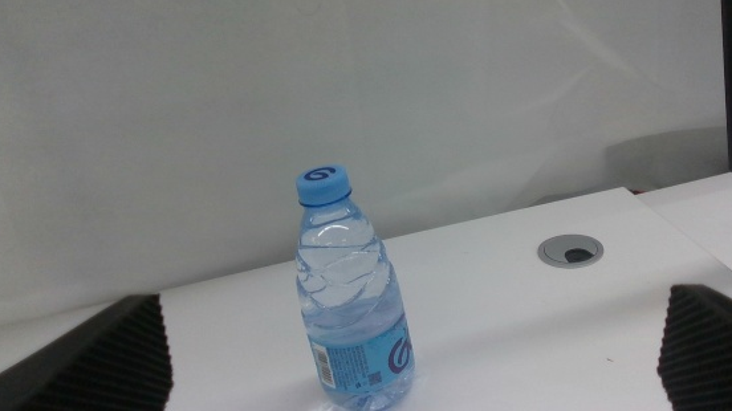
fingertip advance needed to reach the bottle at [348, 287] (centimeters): 22
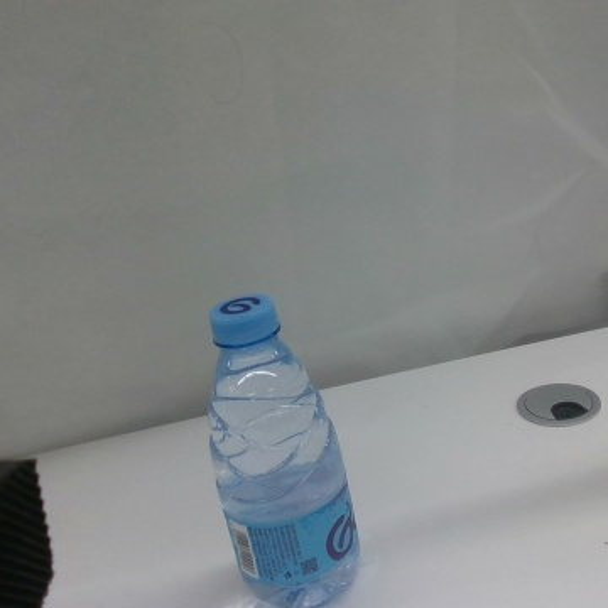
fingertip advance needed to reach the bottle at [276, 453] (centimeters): 22
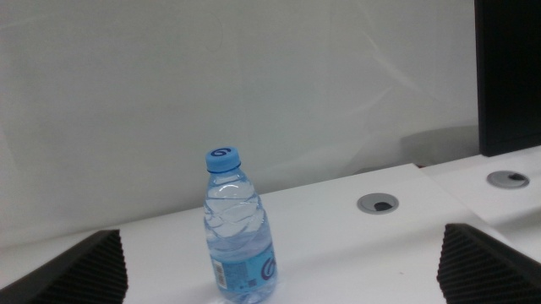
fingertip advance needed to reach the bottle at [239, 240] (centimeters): 22
